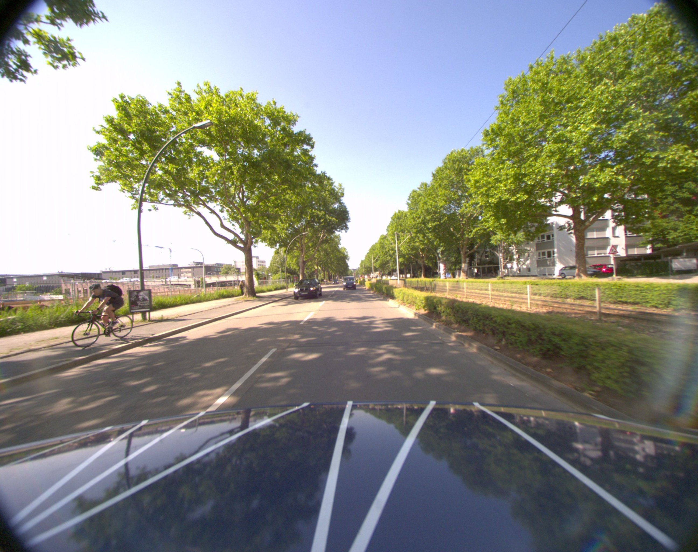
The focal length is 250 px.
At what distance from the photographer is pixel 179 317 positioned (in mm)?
12195

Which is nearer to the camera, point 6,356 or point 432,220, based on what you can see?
point 6,356

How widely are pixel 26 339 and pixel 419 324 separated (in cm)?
1334

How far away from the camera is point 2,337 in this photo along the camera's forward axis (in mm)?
8341

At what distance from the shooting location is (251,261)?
2183 centimetres

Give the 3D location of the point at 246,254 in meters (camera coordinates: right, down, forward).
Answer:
(-9.17, -2.11, 21.60)

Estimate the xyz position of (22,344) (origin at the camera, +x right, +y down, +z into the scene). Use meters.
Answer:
(-9.86, 1.98, 7.37)

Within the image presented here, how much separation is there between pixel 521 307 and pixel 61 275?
10335 cm

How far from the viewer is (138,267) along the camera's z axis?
33.5 ft

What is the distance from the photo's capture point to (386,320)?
944 cm

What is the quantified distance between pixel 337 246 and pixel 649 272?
5660cm

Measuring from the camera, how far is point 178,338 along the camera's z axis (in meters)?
8.35

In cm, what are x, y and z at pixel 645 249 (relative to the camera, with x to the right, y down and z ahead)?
(4328, -429, 3596)

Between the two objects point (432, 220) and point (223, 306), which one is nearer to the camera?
point (223, 306)

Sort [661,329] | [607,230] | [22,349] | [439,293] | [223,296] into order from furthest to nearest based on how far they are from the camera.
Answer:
[607,230]
[223,296]
[439,293]
[22,349]
[661,329]

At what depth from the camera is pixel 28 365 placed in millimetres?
5546

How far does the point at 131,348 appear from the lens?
678cm

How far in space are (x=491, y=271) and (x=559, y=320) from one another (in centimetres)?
5664

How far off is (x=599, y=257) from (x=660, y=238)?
254 inches

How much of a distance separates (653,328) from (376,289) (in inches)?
788

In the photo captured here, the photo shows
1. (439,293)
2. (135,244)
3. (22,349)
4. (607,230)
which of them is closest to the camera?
(22,349)

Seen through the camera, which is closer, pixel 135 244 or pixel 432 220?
pixel 135 244

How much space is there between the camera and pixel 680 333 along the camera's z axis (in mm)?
5548
